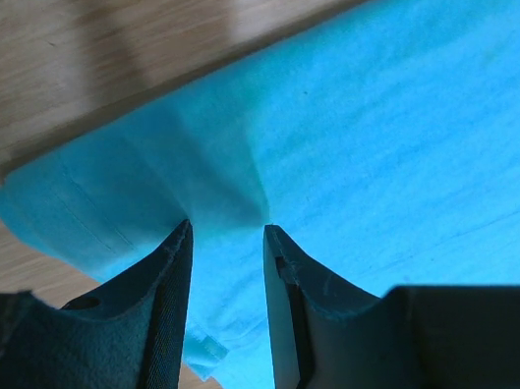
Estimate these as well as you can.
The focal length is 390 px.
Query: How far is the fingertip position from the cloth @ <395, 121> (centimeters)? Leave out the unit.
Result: 7.2
